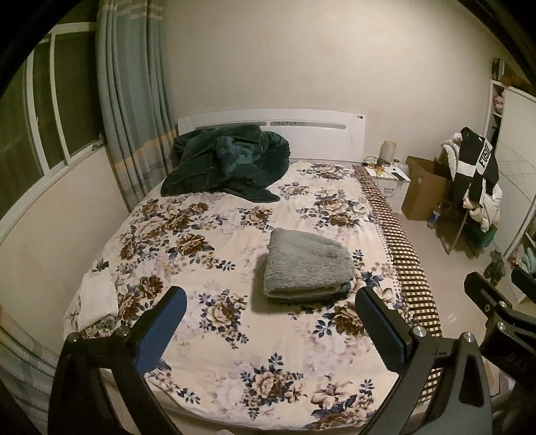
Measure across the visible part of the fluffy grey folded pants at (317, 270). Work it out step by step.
Actual size ~ 32.6 cm
Edges: (265, 262), (354, 276)
Apparent size = sqrt((354 - 265)**2 + (276 - 262)**2) = 90 px
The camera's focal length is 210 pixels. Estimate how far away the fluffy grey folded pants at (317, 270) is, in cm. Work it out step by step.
Depth = focal length * actual size / apparent size = 210 * 32.6 / 90 = 76.1 cm
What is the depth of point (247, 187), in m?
1.417
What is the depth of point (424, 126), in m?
1.595
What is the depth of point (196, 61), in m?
1.453
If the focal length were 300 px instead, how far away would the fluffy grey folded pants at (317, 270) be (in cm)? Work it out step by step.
Depth = focal length * actual size / apparent size = 300 * 32.6 / 90 = 108.7 cm
